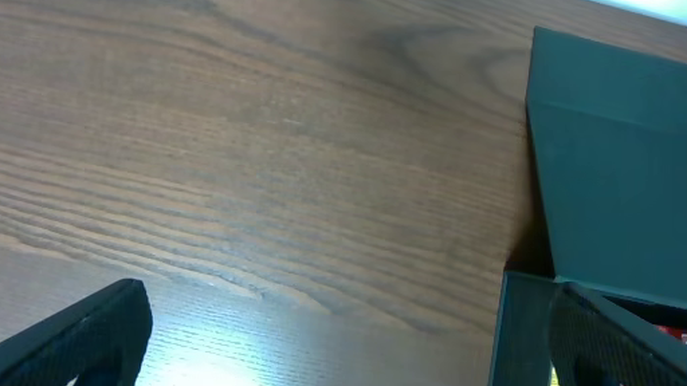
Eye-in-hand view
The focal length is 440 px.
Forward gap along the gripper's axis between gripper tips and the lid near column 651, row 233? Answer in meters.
0.218 m

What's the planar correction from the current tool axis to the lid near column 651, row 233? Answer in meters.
right by 0.252 m and down by 0.147 m

